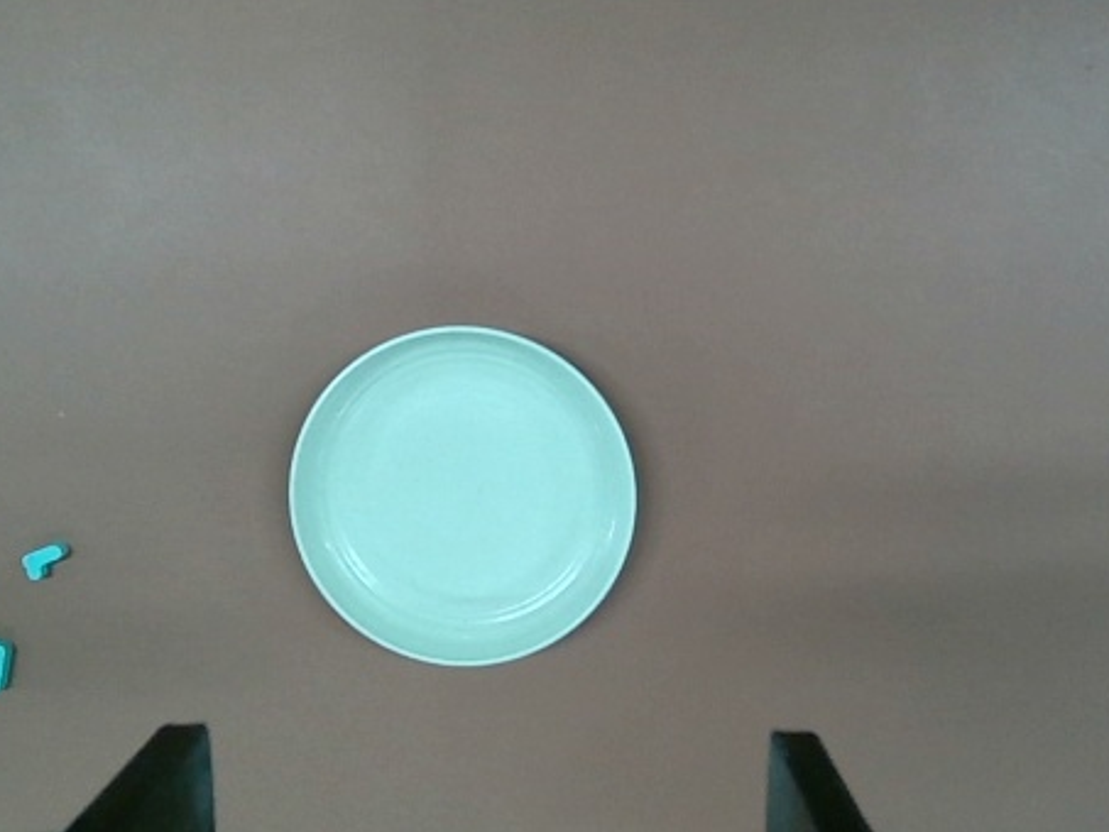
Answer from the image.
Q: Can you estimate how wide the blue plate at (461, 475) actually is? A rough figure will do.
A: 20 centimeters
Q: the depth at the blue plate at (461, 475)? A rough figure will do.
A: 56 centimeters
